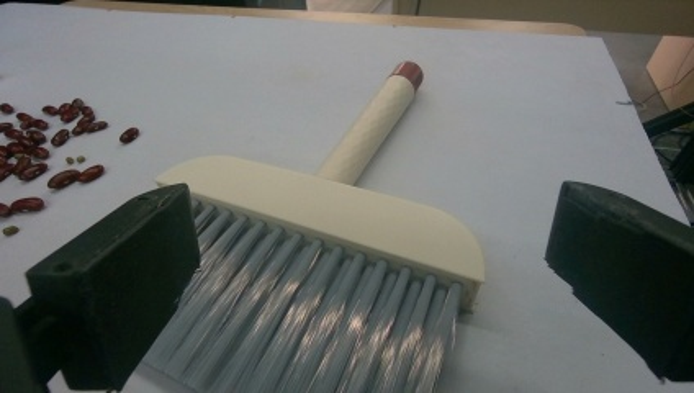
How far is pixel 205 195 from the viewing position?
0.565 ft

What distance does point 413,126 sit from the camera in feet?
0.779

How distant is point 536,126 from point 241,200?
0.620 ft

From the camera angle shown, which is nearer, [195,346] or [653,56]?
[195,346]

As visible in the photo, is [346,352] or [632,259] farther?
[346,352]

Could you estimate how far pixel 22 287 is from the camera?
0.520 feet

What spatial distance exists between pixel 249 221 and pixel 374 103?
11.2 cm

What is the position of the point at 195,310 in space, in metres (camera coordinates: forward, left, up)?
(0.145, 0.062, -0.047)

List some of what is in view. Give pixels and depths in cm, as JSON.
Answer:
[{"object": "brush bristles", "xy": [311, 320], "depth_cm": 13.7}]

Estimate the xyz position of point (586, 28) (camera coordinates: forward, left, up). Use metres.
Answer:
(1.227, -0.836, 0.582)

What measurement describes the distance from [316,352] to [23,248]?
0.162m

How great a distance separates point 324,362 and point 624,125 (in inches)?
9.30

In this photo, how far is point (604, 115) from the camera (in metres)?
0.236

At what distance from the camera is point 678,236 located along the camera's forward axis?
0.202 feet

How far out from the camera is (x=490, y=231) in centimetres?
16.8

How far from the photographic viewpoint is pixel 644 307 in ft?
0.216

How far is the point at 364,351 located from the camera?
0.125m

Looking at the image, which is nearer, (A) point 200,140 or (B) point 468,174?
(B) point 468,174
